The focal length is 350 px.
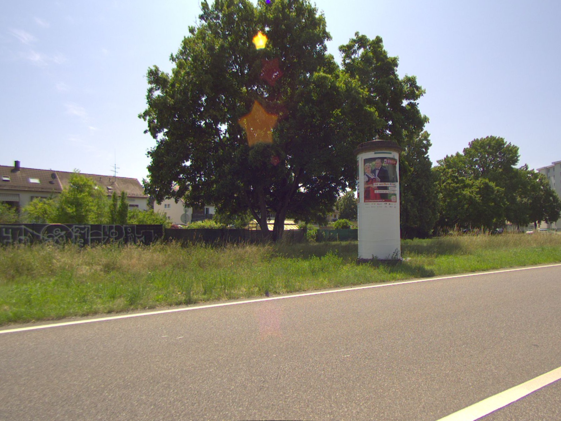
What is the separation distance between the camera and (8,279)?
304 inches

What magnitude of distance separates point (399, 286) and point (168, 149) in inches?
623

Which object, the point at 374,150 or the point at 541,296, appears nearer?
the point at 541,296

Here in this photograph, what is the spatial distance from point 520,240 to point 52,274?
919 inches

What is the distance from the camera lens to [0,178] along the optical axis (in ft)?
148

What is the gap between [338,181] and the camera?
77.7 feet

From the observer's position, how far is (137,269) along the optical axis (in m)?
9.05

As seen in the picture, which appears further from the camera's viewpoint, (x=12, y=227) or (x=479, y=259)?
(x=12, y=227)

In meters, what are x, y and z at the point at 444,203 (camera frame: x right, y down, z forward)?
(25.84, -1.06, 54.73)

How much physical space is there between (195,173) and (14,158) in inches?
1638

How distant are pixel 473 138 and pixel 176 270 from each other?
267ft

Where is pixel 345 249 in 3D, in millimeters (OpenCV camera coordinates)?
(2843, 1668, 15160)

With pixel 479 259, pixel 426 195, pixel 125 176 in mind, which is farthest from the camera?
pixel 125 176

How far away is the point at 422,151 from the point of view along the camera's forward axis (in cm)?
4539

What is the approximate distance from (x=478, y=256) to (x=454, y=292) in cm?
753

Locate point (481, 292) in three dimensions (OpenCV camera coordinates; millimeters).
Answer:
(4157, 1637, 7182)

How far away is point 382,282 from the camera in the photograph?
8.30 m

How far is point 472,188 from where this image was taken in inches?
2145

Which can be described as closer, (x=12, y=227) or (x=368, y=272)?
(x=368, y=272)

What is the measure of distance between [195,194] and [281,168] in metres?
9.74

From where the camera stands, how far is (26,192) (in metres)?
46.1

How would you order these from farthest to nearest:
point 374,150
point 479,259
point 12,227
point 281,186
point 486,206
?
point 486,206, point 281,186, point 12,227, point 479,259, point 374,150

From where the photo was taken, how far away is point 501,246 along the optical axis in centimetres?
1787
